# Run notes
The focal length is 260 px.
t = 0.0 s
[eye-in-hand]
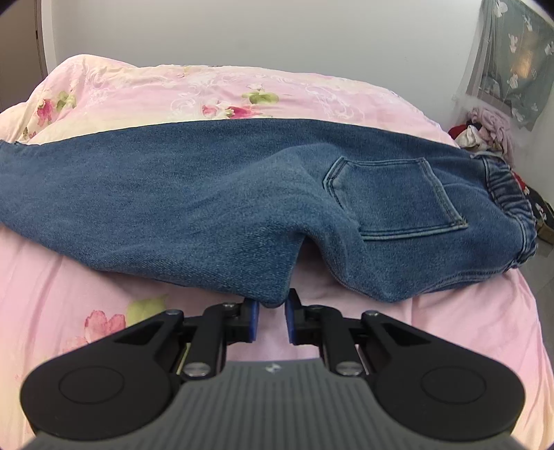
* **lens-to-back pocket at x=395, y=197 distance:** 20.7 centimetres
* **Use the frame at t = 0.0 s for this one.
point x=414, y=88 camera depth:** 135.8 centimetres
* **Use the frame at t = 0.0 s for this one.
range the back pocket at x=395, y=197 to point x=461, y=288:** 10.8 centimetres
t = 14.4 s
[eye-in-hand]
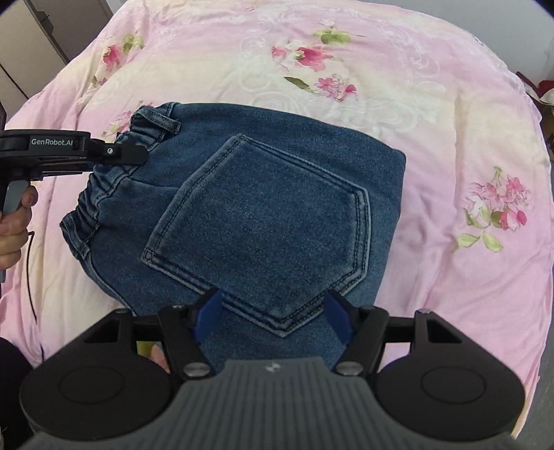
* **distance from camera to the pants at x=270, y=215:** 19.2 centimetres
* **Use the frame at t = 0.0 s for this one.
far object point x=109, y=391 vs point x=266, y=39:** point x=266, y=39
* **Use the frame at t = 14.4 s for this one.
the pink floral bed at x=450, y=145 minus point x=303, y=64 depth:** -9.4 centimetres
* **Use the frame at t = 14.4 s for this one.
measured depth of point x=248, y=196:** 19.8 centimetres
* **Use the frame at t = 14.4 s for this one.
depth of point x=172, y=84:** 40.3 centimetres
